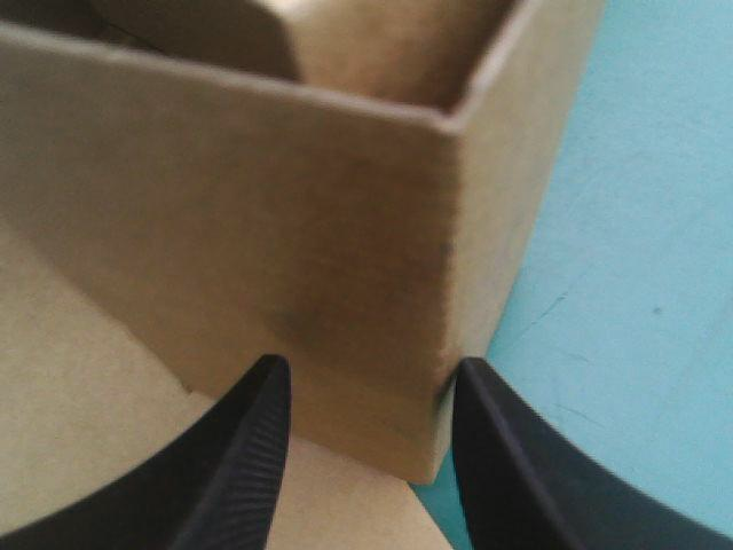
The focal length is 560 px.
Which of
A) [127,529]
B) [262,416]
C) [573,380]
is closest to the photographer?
[127,529]

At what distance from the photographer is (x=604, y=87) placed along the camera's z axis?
0.277 metres

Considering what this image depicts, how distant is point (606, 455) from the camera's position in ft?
0.706

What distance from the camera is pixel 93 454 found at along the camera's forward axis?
246mm

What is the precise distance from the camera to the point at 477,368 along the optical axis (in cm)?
11.1

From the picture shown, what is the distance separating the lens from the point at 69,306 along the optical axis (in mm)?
274

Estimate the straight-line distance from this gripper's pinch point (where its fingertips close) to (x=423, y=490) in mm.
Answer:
116

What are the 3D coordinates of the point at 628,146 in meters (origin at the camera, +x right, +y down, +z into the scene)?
(0.122, -0.047, 0.264)

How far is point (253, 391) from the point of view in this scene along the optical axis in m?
0.099

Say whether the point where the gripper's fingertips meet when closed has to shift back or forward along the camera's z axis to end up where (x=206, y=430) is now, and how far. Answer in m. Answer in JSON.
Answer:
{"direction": "back", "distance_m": 0.036}

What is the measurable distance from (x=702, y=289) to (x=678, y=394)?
0.046 metres

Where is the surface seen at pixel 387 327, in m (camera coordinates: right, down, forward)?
(0.004, 0.014, 0.104)

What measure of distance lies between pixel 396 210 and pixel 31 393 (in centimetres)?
25.4

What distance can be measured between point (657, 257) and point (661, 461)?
0.270 ft

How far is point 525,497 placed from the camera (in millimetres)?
74

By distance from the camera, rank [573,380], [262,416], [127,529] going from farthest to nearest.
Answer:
[573,380]
[262,416]
[127,529]

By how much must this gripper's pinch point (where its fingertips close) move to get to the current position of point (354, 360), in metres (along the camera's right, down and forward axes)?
(-0.004, -0.007, 0.003)

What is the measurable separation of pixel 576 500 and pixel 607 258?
19.3cm

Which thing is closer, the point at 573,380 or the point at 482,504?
the point at 482,504

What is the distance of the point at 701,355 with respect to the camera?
0.737ft

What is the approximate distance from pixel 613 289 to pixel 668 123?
0.287ft

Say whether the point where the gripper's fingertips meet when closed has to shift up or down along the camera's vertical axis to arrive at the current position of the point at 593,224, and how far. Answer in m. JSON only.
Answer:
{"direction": "up", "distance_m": 0.043}

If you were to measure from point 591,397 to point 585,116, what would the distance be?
0.132 m

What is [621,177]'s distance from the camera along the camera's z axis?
258 millimetres

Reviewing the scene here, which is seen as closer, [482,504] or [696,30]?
[482,504]

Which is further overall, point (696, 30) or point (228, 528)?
point (696, 30)

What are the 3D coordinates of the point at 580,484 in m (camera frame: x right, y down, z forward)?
(0.028, 0.031, 0.075)
